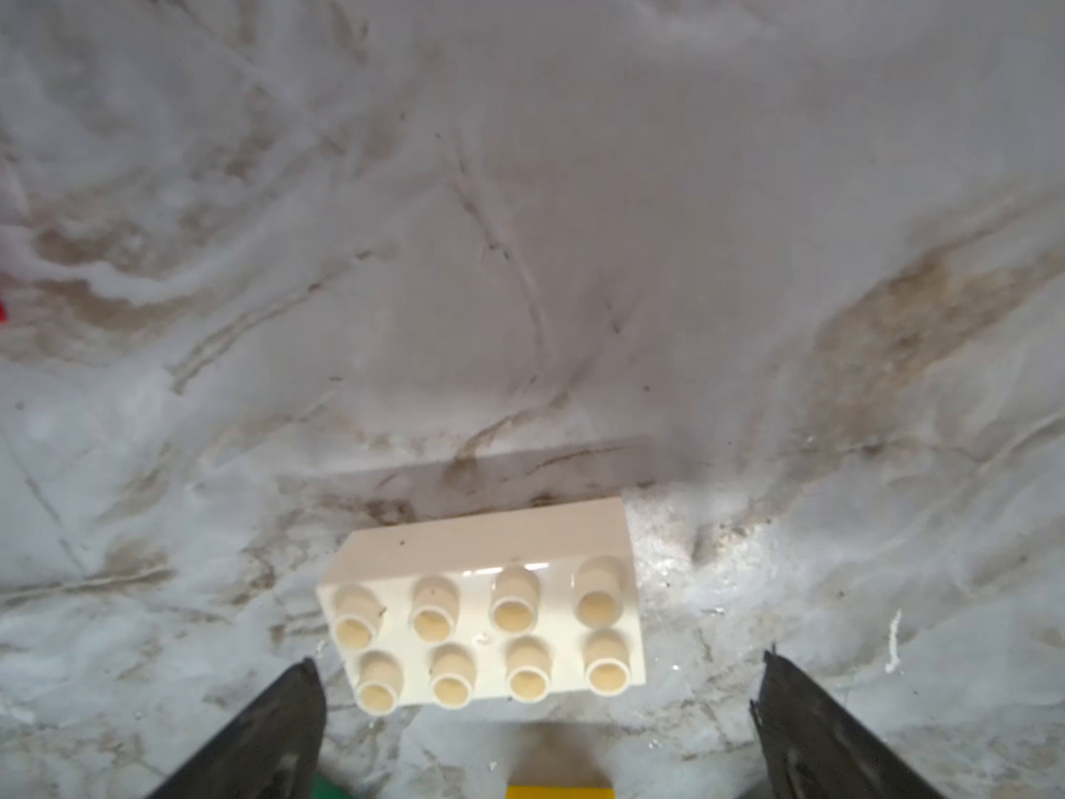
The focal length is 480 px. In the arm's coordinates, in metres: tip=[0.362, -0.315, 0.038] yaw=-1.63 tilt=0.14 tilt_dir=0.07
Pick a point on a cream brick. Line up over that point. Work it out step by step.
Cream brick: pixel (482, 613)
Where the gripper would land: (540, 674)
Gap right in the image ≈ -0.012 m
Gap up in the image ≈ 0.012 m
Image right, in the arm's axes = (cos(yaw), sin(yaw)) = (cos(-1.63), sin(-1.63)) = (-0.059, -0.998)
Image up, in the arm's axes = (-sin(yaw), cos(yaw)) = (0.998, -0.059)
Move = gap right × image right + gap up × image up = -0.012 × (-0.059, -0.998) + 0.012 × (0.998, -0.059) = (0.013, 0.011) m
Target = tip + move = (0.362, -0.315) + (0.013, 0.011) = (0.375, -0.304) m
Length of the move = √(0.013² + 0.011²) = 0.017 m
Lined up to begin with (within 0.02 m)? 0.017 < 0.02, so yes
